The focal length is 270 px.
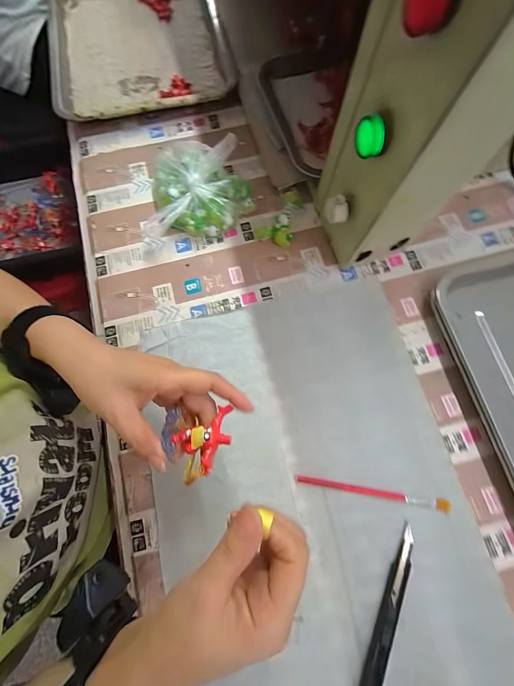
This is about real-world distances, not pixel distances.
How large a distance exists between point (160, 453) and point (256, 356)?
154 mm

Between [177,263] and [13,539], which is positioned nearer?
[13,539]

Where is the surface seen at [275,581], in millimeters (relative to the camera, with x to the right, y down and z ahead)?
(9, 128, 150)

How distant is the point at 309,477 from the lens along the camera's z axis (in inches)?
11.23

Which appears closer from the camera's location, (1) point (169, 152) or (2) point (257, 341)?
(2) point (257, 341)

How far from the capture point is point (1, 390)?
214 mm

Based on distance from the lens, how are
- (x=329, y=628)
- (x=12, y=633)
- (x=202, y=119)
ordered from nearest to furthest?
(x=12, y=633) → (x=329, y=628) → (x=202, y=119)

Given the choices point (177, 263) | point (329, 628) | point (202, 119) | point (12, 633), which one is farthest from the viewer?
point (202, 119)

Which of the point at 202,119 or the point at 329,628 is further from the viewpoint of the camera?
the point at 202,119

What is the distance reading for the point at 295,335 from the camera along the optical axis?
0.326 metres

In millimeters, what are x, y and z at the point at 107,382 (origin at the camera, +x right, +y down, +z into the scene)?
(-107, 28, 194)

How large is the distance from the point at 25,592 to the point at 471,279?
0.502 m

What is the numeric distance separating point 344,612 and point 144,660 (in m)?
0.198

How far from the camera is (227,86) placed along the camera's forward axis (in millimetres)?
385

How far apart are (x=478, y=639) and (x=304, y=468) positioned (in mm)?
209

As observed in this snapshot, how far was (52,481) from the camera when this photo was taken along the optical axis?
220 mm

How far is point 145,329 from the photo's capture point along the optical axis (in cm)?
32.1

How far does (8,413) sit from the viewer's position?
0.206 m

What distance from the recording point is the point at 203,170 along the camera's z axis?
34.1cm

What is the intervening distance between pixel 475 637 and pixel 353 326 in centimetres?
30.8

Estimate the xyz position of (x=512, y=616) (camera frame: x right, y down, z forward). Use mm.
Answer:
(236, 252, 261)

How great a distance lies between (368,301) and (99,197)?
380 millimetres

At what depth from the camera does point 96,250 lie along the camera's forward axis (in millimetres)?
347
